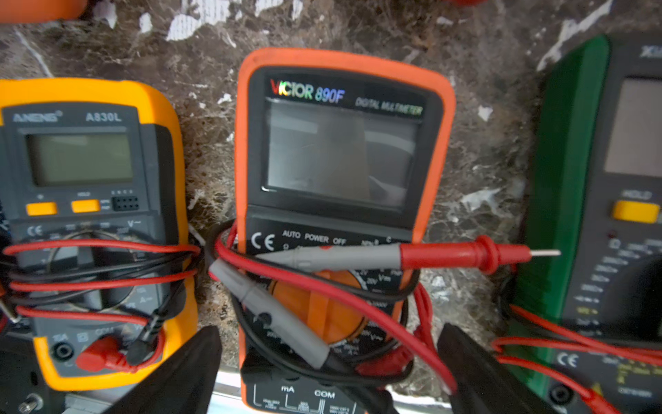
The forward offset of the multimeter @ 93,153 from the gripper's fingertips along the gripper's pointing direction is 4 centimeters.
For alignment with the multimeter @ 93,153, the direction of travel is left.
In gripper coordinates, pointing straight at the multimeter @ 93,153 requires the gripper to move up.
